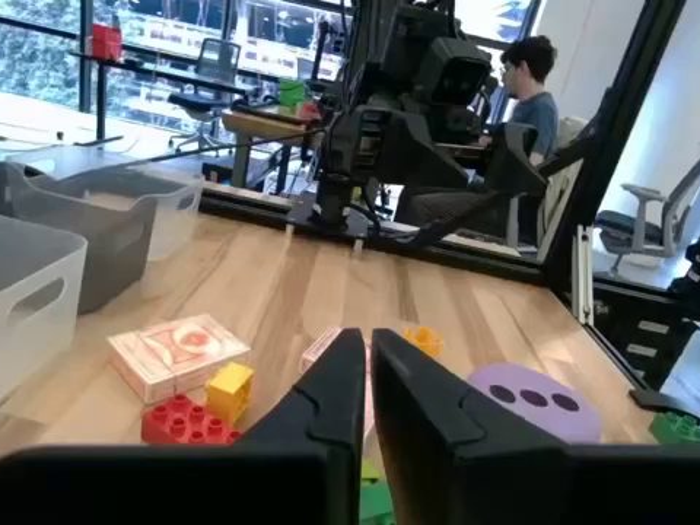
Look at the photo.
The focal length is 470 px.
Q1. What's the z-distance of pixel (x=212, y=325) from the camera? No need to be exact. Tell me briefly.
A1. Roughly 40 centimeters.

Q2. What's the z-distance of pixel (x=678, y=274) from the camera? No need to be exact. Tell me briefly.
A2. Roughly 79 centimeters.

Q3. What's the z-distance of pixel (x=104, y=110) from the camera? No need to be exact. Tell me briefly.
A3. Roughly 452 centimeters.

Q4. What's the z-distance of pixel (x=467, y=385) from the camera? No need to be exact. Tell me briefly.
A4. Roughly 8 centimeters.

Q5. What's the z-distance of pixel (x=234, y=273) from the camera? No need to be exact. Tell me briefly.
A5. Roughly 55 centimeters.

